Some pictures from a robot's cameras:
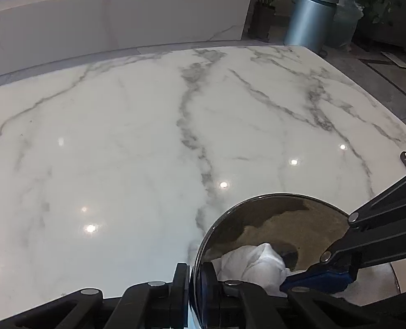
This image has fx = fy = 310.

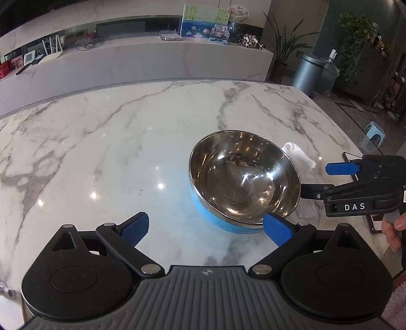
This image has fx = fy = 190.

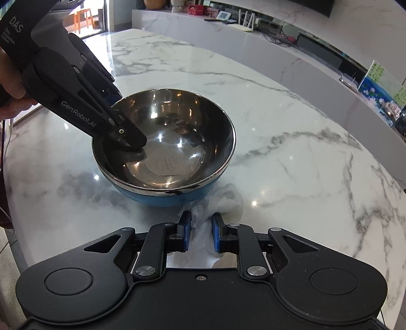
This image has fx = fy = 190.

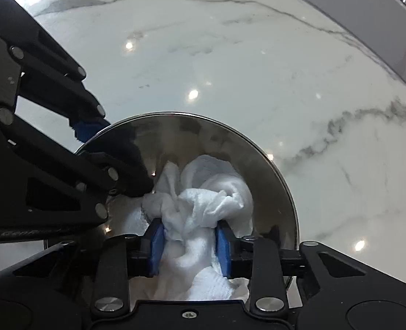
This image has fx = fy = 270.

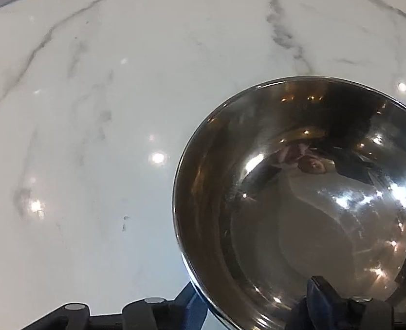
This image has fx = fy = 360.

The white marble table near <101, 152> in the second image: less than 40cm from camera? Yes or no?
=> yes
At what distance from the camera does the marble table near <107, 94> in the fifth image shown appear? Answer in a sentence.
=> From where the picture was taken, the marble table near <107, 94> in the fifth image shown is about 26cm away.
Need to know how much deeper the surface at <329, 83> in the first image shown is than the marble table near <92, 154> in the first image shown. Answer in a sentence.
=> Compared with the marble table near <92, 154> in the first image shown, the surface at <329, 83> in the first image shown is farther from the lens by 22cm.
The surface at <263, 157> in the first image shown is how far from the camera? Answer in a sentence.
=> From the look of it, the surface at <263, 157> in the first image shown is 32cm from the camera.
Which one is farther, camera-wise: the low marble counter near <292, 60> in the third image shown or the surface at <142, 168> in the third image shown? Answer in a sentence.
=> Of the low marble counter near <292, 60> in the third image shown and the surface at <142, 168> in the third image shown, the more remote from the camera is the low marble counter near <292, 60> in the third image shown.
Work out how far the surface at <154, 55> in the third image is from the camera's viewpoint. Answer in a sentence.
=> The photo places the surface at <154, 55> in the third image at a depth of 42cm.
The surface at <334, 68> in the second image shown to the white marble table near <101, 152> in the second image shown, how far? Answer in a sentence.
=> Going straight from the surface at <334, 68> in the second image shown to the white marble table near <101, 152> in the second image shown covers 232cm.
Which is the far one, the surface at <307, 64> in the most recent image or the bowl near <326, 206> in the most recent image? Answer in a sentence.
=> Between the bowl near <326, 206> in the most recent image and the surface at <307, 64> in the most recent image, the one that lies farther from the camera is the surface at <307, 64> in the most recent image.
